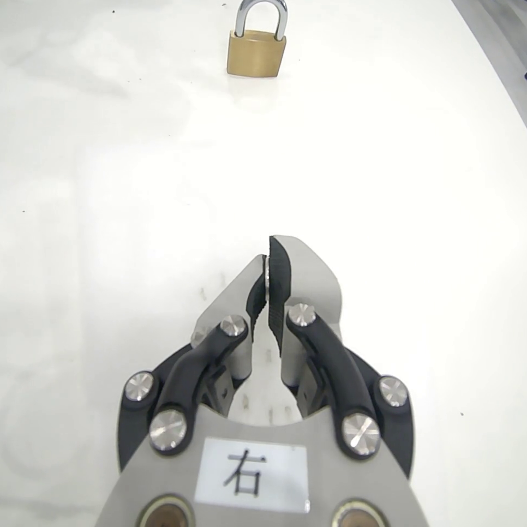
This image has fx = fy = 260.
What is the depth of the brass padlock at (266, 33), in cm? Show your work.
True span ≈ 3.9 cm
Edges: (234, 29), (285, 36)
Apparent span = sqrt((285 - 234)^2 + (36 - 29)^2) = 51 px
Distance = focal length * true span / apparent span = 260 * 3.9 / 51 = 19.9 cm
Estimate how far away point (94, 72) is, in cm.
19.4
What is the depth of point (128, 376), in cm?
14.3
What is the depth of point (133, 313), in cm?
15.2
